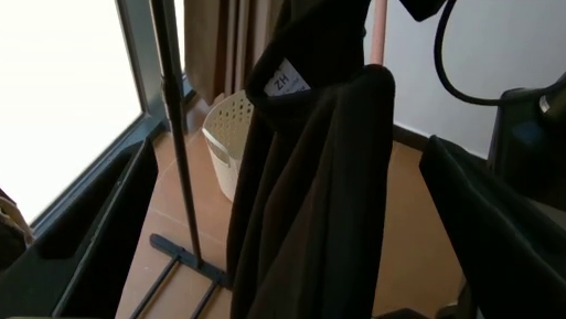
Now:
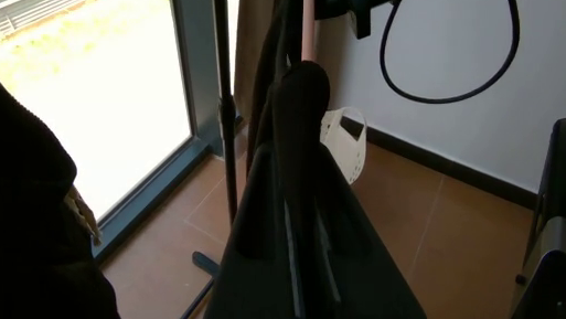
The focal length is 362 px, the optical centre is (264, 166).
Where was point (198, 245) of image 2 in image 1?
[154, 227]
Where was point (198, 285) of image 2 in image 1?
[157, 268]
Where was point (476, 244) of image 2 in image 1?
[428, 209]
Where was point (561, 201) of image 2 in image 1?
[506, 171]
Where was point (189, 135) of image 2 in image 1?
[140, 112]
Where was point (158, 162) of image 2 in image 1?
[108, 142]
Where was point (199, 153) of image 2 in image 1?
[151, 131]
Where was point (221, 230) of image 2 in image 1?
[178, 210]
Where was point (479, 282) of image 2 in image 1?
[431, 244]
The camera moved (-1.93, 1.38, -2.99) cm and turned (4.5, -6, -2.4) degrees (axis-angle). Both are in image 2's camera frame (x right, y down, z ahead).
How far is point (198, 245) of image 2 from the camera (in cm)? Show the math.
Match in image 1: (154, 227)
Lens distortion: small
With the camera's turn undone = (154, 227) rotated by (-4.5, 6, 2.4) degrees = (190, 251)
Disparity in x = 190 - 198 = -8 px, too small to triangulate
Depth ≈ 138.8 cm
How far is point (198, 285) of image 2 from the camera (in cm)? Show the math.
Match in image 1: (157, 268)
Lens distortion: small
With the camera's turn undone = (157, 268) rotated by (-4.5, 6, 2.4) degrees = (190, 293)
Disparity in x = 190 - 198 = -8 px, too small to triangulate
Depth ≈ 128.8 cm
